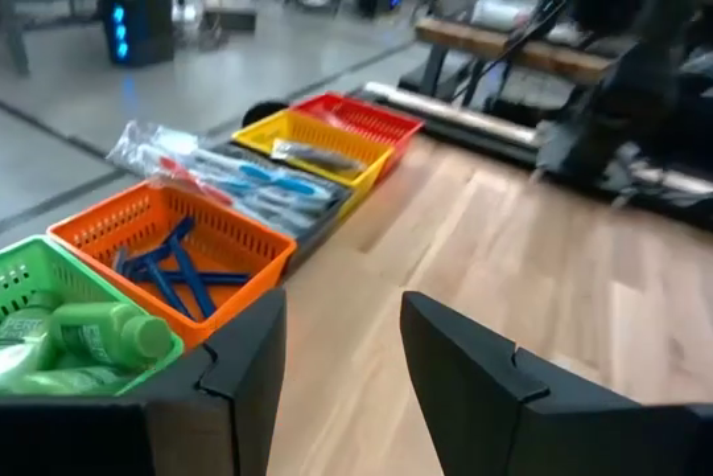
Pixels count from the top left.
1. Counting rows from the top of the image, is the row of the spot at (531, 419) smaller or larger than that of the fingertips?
larger
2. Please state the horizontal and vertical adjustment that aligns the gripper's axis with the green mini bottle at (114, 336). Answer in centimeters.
left: 11.6 cm, then down: 7.3 cm
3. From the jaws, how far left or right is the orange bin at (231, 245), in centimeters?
left: 7.5 cm
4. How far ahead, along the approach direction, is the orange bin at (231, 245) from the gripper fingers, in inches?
9.8 in
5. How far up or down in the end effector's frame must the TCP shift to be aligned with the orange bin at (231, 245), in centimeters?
down: 7.3 cm
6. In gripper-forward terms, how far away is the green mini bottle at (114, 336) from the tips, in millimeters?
105 mm
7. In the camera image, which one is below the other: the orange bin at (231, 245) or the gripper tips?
the gripper tips
